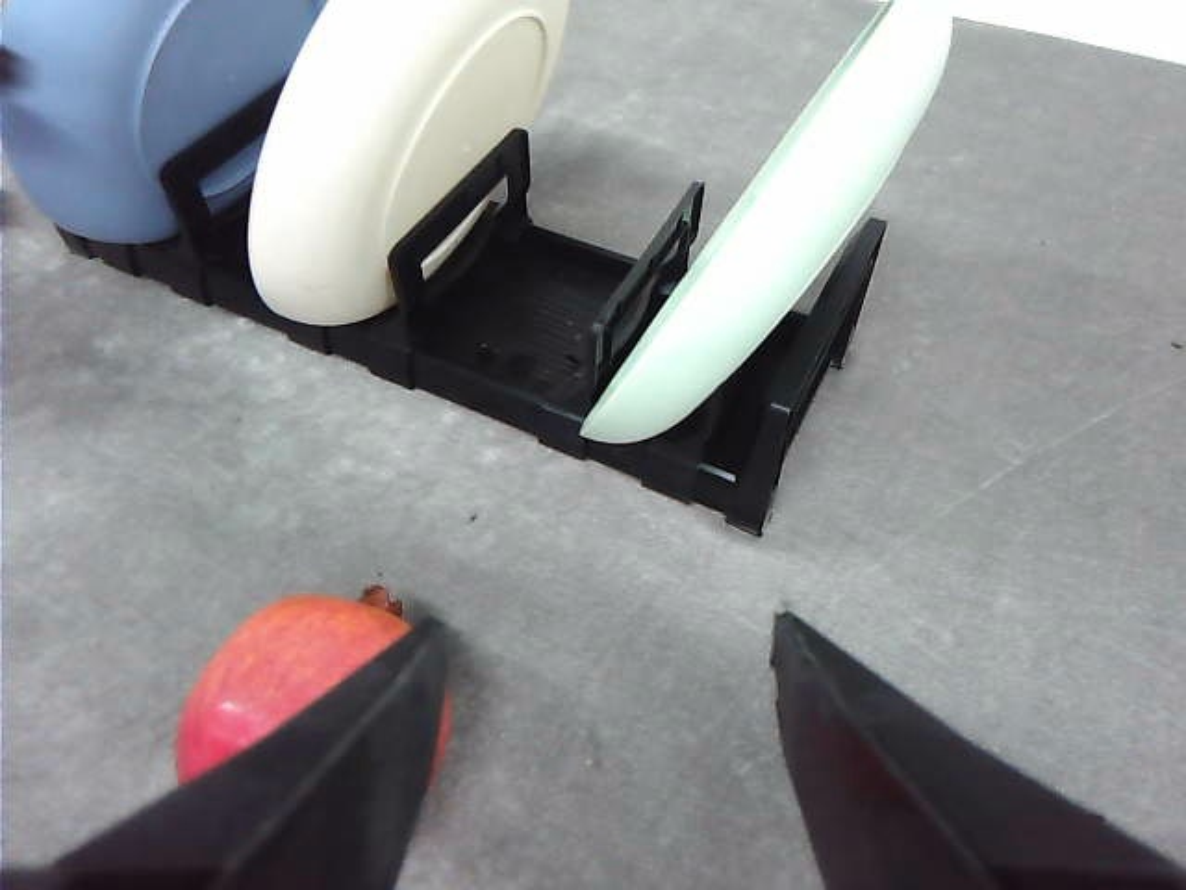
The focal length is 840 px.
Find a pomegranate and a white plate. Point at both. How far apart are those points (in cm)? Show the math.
Pomegranate: at (299, 648), depth ≈ 24.0 cm
White plate: at (818, 186), depth ≈ 22.5 cm
Offset across the image ≈ 19.2 cm
Depth offset = 24.0 - 22.5 = 1.5 cm
Distance = sqrt(offset across the image^2 + depth offset^2) = sqrt(19.2^2 + 1.5^2) = 19.3 cm
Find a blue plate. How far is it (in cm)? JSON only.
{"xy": [125, 78], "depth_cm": 31.5}
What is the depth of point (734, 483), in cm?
33.4
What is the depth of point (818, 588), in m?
0.33
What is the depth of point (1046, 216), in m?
0.47
